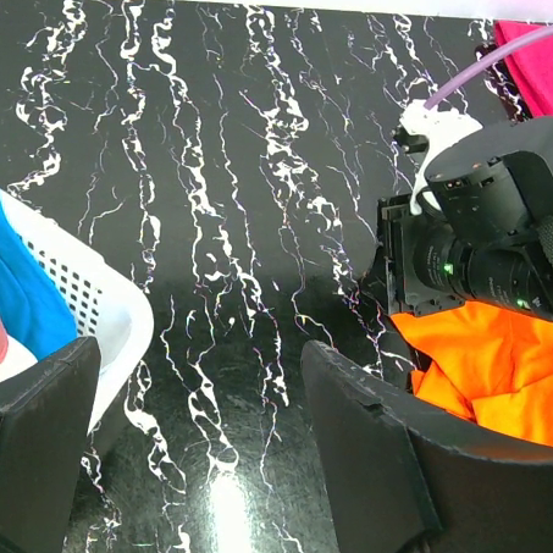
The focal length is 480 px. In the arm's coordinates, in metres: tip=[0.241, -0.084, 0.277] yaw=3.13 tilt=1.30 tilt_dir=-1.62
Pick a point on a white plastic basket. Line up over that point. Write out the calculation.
White plastic basket: pixel (111, 310)
Going straight down, the gripper lands at: (153, 451)
Offset right in the picture ≈ -0.040 m
Offset up in the picture ≈ 0.088 m
Picture right, in the arm's axes = (cos(yaw), sin(yaw)) = (cos(3.13), sin(3.13)) = (-1.000, 0.012)
Picture up, in the arm's axes = (-sin(yaw), cos(yaw)) = (-0.012, -1.000)
Move = offset right * picture right + offset up * picture up = -0.040 * (-1.000, 0.012) + 0.088 * (-0.012, -1.000) = (0.039, -0.088) m
New position = tip + move = (0.241, -0.084) + (0.039, -0.088) = (0.280, -0.172) m
Distance to move = sqrt(0.039^2 + (-0.088)^2) = 0.096 m
Lined up before the move (within 0.02 m)? 0.096 >= 0.02, so no
